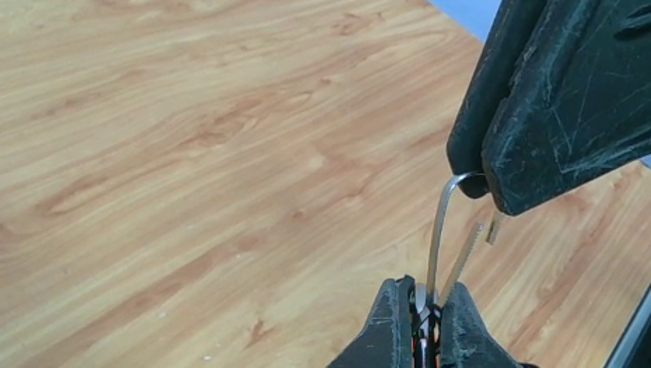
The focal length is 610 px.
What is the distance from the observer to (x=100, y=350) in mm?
375

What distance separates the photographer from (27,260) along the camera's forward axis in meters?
0.405

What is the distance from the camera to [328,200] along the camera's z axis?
0.505 metres

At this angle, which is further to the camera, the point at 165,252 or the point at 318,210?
the point at 318,210

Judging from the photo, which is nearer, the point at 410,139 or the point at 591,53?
the point at 591,53

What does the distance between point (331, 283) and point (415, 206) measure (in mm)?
122

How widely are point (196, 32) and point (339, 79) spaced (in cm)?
14.1

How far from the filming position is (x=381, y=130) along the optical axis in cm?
58.7

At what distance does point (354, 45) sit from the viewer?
0.676m

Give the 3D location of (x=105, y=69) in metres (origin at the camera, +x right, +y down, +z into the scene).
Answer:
(-0.178, -0.094, 0.546)

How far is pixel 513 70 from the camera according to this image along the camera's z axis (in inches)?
4.28

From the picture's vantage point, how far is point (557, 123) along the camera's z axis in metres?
0.100

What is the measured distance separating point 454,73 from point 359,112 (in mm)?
164

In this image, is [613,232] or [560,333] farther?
[613,232]

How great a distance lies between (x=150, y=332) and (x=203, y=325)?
31 mm

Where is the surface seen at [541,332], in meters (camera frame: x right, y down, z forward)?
(0.174, 0.120, 0.464)

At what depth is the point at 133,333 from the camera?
1.271ft
